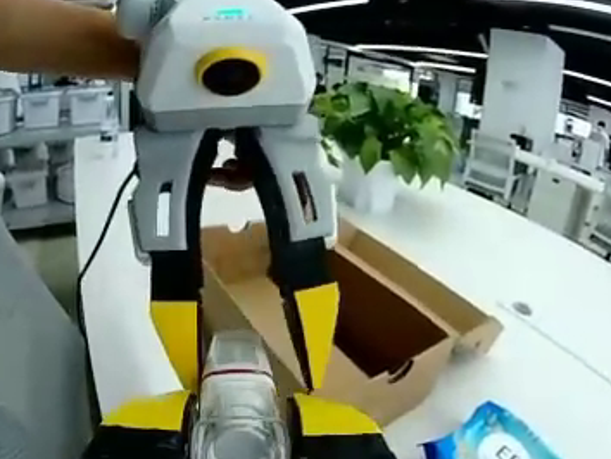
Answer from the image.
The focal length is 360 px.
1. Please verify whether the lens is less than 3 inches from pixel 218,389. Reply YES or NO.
NO.
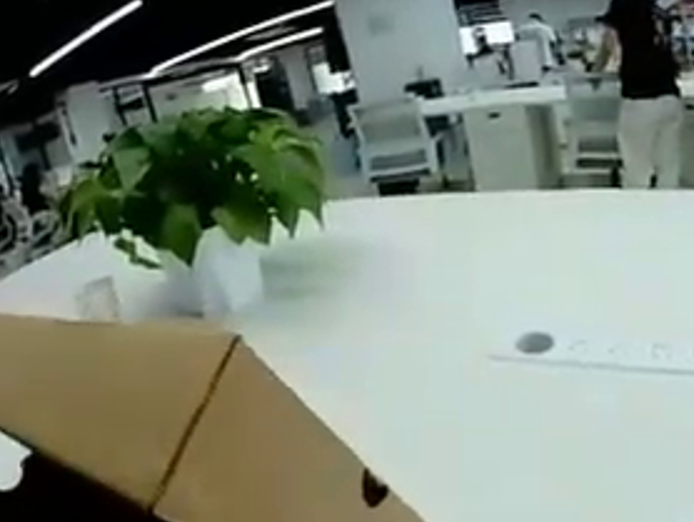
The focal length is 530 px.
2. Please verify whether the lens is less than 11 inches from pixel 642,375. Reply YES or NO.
NO.
